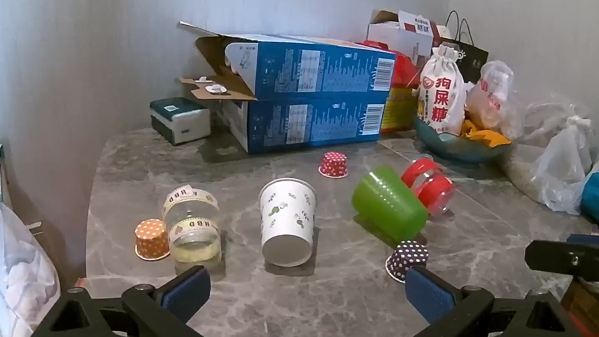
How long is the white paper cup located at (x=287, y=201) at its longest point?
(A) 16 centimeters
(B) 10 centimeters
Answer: (B) 10 centimeters
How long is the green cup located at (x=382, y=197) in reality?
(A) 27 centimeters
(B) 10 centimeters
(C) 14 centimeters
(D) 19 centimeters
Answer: (B) 10 centimeters
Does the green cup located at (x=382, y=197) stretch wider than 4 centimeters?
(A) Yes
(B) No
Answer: (A) Yes
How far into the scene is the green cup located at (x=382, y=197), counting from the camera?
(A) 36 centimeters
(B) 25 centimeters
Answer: (A) 36 centimeters
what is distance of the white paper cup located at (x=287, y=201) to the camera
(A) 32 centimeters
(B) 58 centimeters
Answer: (A) 32 centimeters
